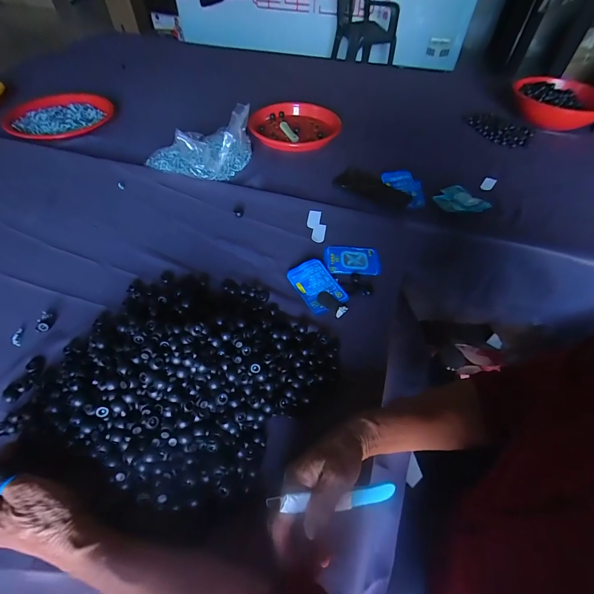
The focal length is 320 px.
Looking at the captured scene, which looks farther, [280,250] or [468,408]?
[280,250]

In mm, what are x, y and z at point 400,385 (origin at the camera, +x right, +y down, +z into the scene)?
(165, 140, 516)

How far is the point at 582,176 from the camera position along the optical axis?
2.906 feet

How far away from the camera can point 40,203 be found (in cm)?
61.4

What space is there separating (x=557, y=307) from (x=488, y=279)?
0.182 metres

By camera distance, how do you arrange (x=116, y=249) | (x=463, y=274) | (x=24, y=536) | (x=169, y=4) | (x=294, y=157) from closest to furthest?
(x=24, y=536), (x=116, y=249), (x=463, y=274), (x=294, y=157), (x=169, y=4)

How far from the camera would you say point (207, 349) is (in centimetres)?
39.2

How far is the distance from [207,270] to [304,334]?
0.661 feet

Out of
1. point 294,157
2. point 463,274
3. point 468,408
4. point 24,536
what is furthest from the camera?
point 294,157

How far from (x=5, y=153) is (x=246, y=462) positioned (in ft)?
2.762

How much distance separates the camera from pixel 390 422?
0.351 metres

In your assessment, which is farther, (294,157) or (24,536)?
(294,157)

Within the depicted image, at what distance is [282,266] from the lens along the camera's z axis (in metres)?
0.555

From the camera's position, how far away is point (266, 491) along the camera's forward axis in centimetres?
34.5

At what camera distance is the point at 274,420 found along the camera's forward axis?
38.8cm

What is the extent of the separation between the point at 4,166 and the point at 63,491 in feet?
2.363

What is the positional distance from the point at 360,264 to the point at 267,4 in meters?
2.133

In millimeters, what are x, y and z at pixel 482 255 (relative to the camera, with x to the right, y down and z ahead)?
(383, -86, 670)

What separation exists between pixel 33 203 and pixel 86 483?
1.816ft

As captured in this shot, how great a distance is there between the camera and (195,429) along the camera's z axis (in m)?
0.352

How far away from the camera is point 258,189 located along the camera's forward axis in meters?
0.685

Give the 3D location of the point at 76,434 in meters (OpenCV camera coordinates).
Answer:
(-0.231, 0.144, 0.338)

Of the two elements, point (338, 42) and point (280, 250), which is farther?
point (338, 42)
